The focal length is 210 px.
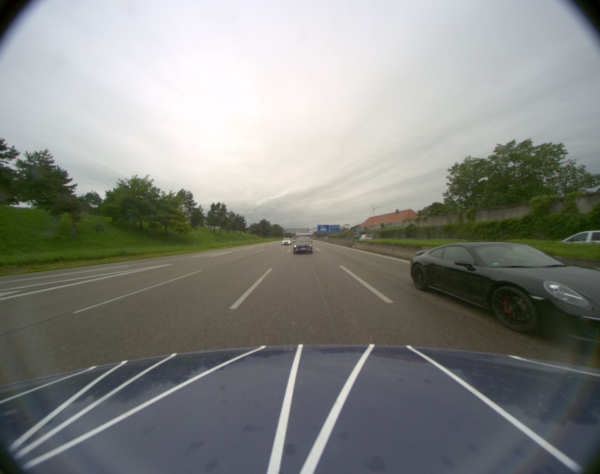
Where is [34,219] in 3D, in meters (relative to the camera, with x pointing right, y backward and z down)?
(-31.34, -24.78, -2.27)

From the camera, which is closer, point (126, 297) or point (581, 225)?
point (126, 297)

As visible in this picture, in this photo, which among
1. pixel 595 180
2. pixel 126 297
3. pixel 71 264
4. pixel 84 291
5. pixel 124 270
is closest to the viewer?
pixel 126 297

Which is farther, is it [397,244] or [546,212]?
[546,212]

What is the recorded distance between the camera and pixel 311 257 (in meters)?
15.9

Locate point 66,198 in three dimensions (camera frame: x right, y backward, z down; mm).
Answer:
(-26812, -24056, -4638)

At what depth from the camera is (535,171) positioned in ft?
96.8

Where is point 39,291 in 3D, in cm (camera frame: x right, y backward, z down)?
(-938, -754, 188)

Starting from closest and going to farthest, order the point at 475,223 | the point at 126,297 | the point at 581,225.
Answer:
the point at 126,297 → the point at 581,225 → the point at 475,223

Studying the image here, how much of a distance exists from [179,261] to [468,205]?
49.0m

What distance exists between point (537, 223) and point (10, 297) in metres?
44.2

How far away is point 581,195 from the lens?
2323 cm

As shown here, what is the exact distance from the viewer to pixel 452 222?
41.0 meters

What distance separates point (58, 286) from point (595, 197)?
142 feet

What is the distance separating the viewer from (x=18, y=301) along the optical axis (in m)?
6.37

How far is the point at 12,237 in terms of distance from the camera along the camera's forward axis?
66.2 ft

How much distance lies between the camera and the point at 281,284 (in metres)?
7.60

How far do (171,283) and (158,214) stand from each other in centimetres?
3350

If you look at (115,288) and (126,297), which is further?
(115,288)

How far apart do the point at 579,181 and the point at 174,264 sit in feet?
217

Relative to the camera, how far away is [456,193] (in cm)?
4017

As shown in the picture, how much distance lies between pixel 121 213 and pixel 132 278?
3291cm

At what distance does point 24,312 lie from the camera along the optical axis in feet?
17.3
